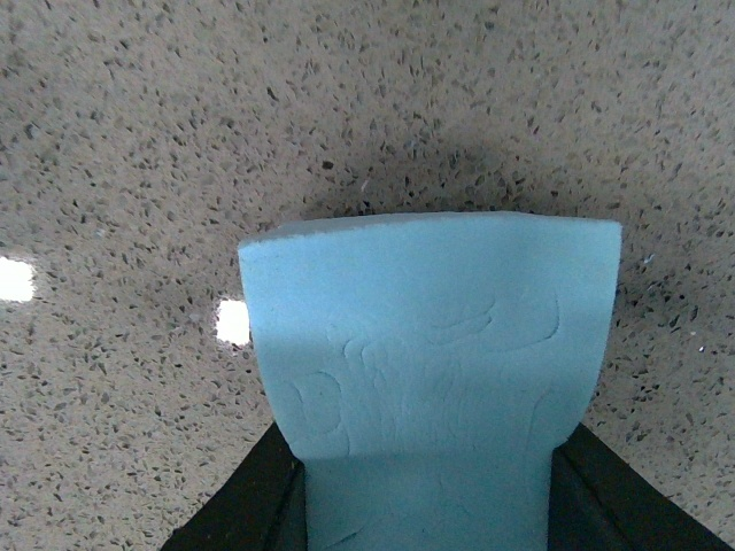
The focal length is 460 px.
The block @ 431,346 and pixel 369,77: distance in cm? Write "none" for anything that's not in the picture.

Measured point to point, the block @ 431,346 and pixel 369,77 are 8.5 cm apart.

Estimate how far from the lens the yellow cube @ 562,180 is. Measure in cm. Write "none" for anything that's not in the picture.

none

